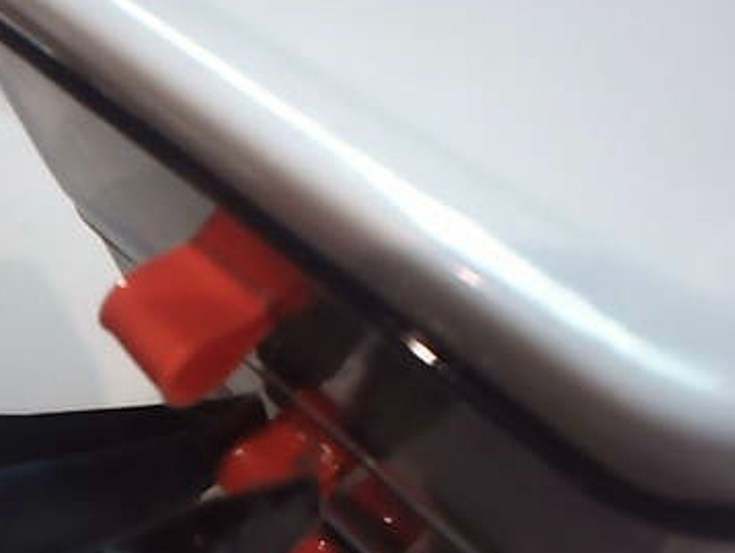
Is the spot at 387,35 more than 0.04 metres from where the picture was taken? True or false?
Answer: True.
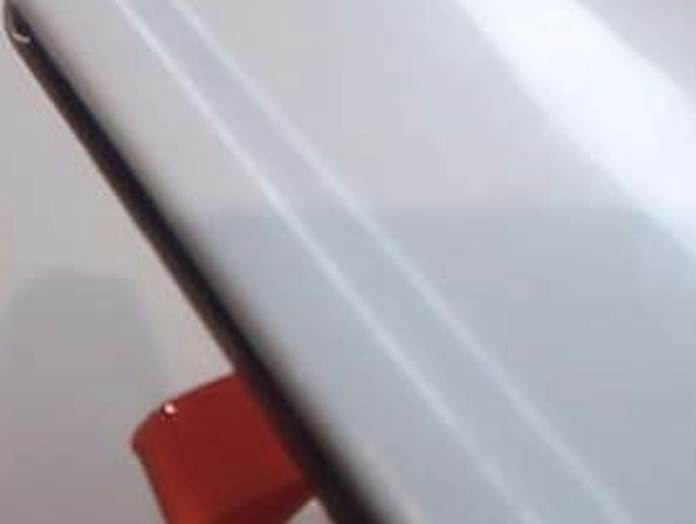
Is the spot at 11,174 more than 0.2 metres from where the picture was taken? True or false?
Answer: True.
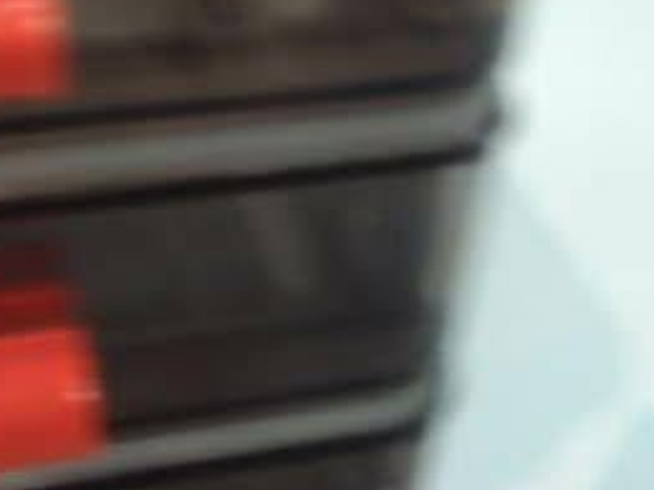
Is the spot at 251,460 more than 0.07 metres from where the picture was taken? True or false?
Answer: True.
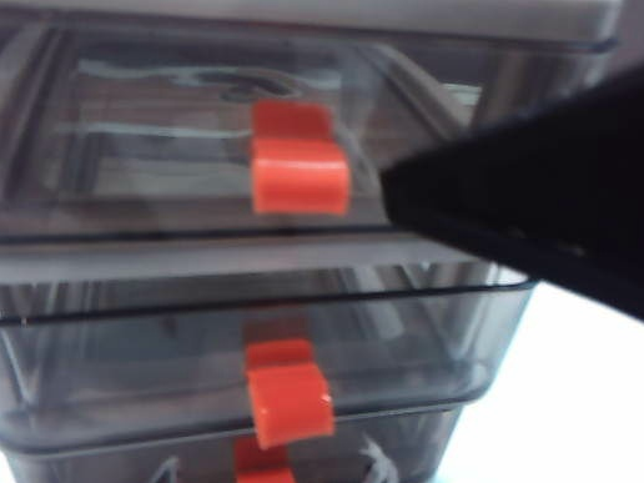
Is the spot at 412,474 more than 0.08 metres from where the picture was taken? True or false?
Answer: True.
